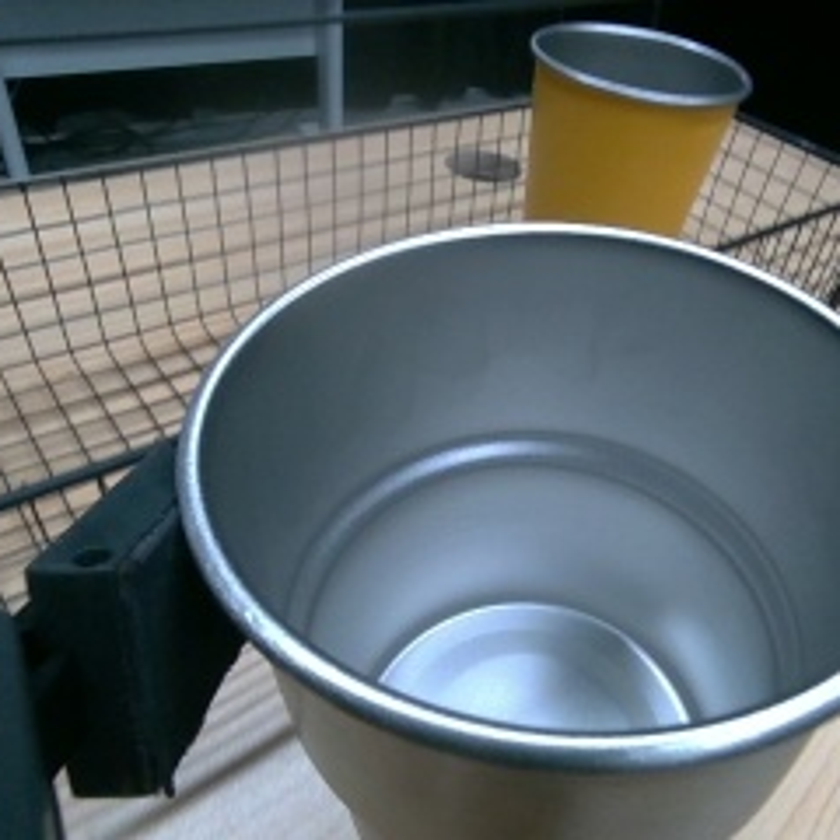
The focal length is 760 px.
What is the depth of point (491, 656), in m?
0.119
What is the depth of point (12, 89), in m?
1.838
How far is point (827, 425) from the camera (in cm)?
8.6
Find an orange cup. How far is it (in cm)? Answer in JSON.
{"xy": [628, 152], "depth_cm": 27.0}
